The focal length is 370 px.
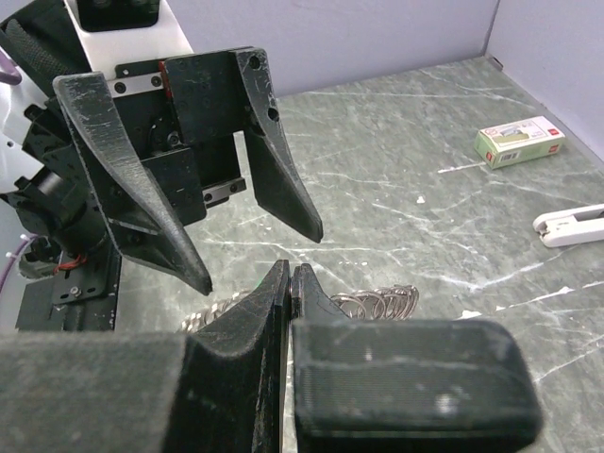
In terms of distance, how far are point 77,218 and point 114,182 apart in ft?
1.077

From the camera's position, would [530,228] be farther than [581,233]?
Yes

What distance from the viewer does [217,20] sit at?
61.5 centimetres

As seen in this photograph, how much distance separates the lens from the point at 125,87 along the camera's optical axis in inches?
7.83

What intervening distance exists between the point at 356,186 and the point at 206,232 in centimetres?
23.2

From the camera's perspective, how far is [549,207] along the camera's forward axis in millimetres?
509

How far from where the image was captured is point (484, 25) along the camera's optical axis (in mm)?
735

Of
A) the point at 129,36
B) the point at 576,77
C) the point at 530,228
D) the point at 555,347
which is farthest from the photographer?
the point at 576,77

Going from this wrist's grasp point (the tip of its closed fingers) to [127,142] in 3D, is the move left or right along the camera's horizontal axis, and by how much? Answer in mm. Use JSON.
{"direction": "left", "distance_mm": 88}

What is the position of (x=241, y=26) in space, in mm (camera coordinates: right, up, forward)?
(-116, 338, 632)

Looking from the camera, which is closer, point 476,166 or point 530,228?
point 530,228

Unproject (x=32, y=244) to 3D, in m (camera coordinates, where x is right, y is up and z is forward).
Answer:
(-0.406, -0.031, 0.539)

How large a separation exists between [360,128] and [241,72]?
45.4 centimetres

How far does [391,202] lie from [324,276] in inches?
6.11

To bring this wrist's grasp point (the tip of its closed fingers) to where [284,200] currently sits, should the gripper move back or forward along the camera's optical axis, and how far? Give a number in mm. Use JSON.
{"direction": "forward", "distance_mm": 78}

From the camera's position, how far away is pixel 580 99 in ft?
1.920

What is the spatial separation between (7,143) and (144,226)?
303mm

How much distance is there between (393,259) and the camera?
0.481 meters

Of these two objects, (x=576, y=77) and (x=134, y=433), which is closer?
(x=134, y=433)

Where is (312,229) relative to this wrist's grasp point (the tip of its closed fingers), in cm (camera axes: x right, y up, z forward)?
(0.5, 1.3, 6.2)

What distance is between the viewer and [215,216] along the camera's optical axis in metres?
0.552

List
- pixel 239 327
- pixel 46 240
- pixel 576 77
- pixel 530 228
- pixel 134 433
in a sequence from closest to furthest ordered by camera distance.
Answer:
pixel 134 433 → pixel 239 327 → pixel 530 228 → pixel 46 240 → pixel 576 77

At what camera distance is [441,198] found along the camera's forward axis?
53.5 centimetres

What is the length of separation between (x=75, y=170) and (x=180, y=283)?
0.203 m

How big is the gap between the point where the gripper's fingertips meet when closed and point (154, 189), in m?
0.088

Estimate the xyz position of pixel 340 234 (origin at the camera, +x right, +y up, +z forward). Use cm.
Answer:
(4.3, -1.5, 51.2)

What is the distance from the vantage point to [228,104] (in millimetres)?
229
